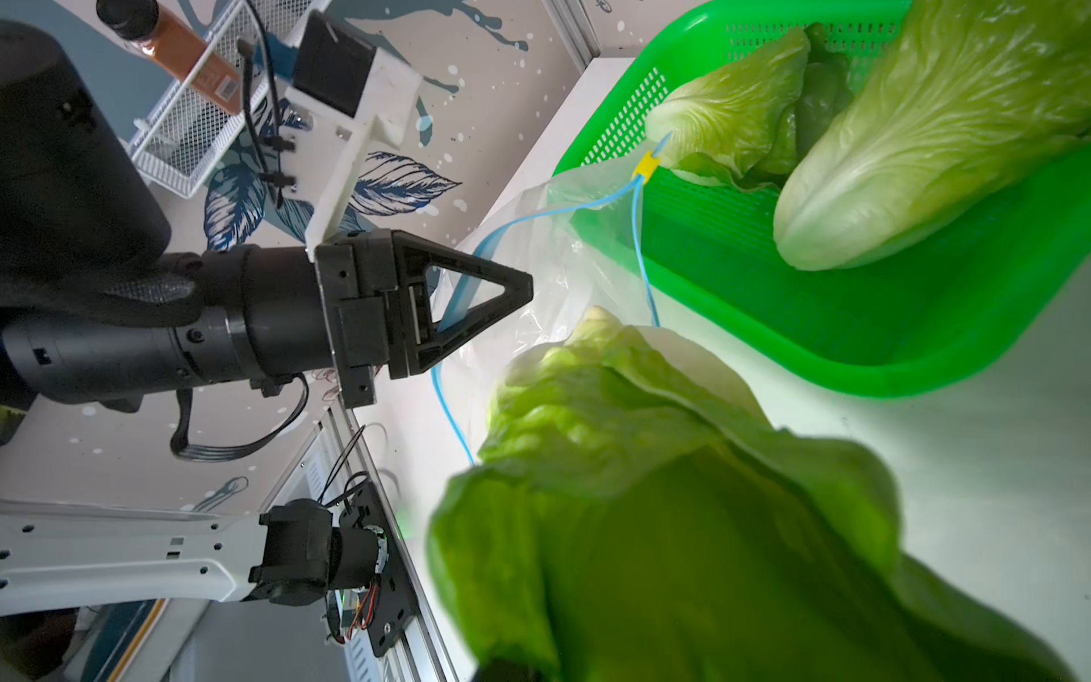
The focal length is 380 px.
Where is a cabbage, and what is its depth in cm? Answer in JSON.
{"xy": [971, 105], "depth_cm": 20.3}
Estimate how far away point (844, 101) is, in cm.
30.6
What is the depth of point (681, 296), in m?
0.29
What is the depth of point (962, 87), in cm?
20.4
